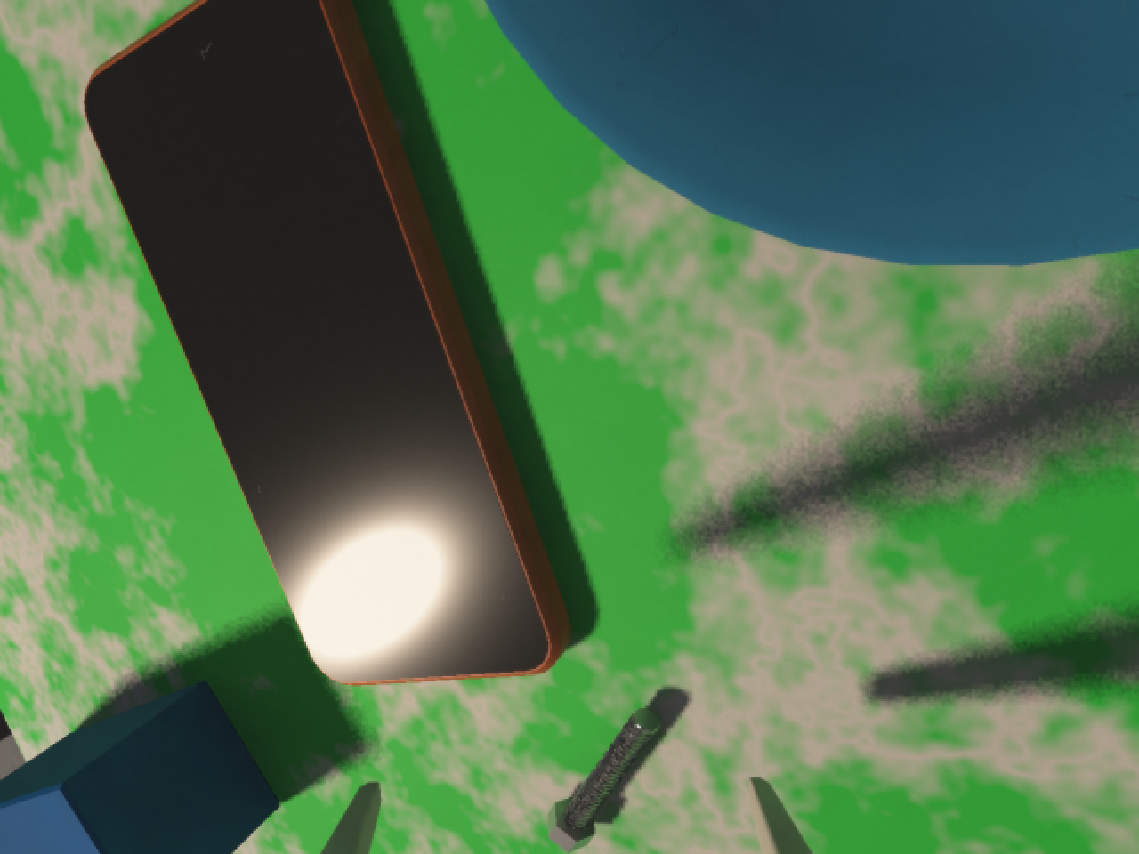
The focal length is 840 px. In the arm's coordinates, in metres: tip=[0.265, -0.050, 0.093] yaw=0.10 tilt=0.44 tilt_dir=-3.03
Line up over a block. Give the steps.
Block: at (139, 785)
Where the gripper would land: (629, 685)
Gap right in the image ≈ -0.118 m
Gap up in the image ≈ -0.044 m
Image right, in the arm's axes = (cos(yaw), sin(yaw)) = (cos(0.10), sin(0.10)) = (0.995, 0.100)
Image up, in the arm's axes = (-sin(yaw), cos(yaw)) = (-0.100, 0.995)
Move = gap right × image right + gap up × image up = -0.118 × (0.995, 0.100) + (-0.044) × (-0.100, 0.995) = (-0.113, -0.056) m
New position = tip + move = (0.265, -0.050) + (-0.113, -0.056) = (0.152, -0.106) m
Distance to move = √((-0.113)² + (-0.056)²) = 0.126 m
Lined up before moving (within 0.02 m)? 0.126 ≥ 0.02, so no
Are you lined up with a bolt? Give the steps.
Bolt: at (598, 783)
Where the gripper would land: (629, 685)
Gap right in the image ≈ -0.004 m
Gap up in the image ≈ -0.021 m
Image right, in the arm's axes = (cos(yaw), sin(yaw)) = (cos(0.10), sin(0.10)) = (0.995, 0.100)
Image up, in the arm's axes = (-sin(yaw), cos(yaw)) = (-0.100, 0.995)
Move = gap right × image right + gap up × image up = -0.004 × (0.995, 0.100) + (-0.021) × (-0.100, 0.995) = (-0.002, -0.021) m
New position = tip + move = (0.265, -0.050) + (-0.002, -0.021) = (0.263, -0.071) m
Distance to move = √((-0.002)² + (-0.021)²) = 0.021 m
Lined up (within 0.02 m)? 0.021 ≥ 0.02, so no
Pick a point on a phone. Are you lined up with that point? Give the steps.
Phone: at (328, 340)
Where the gripper would land: (629, 685)
Gap right in the image ≈ -0.061 m
Gap up in the image ≈ 0.068 m
Image right, in the arm's axes = (cos(yaw), sin(yaw)) = (cos(0.10), sin(0.10)) = (0.995, 0.100)
Image up, in the arm's axes = (-sin(yaw), cos(yaw)) = (-0.100, 0.995)
Move = gap right × image right + gap up × image up = -0.061 × (0.995, 0.100) + 0.068 × (-0.100, 0.995) = (-0.067, 0.062) m
New position = tip + move = (0.265, -0.050) + (-0.067, 0.062) = (0.198, 0.012) m
Distance to move = √((-0.067)² + 0.062²) = 0.091 m
Lined up (within 0.02 m)? 0.091 ≥ 0.02, so no
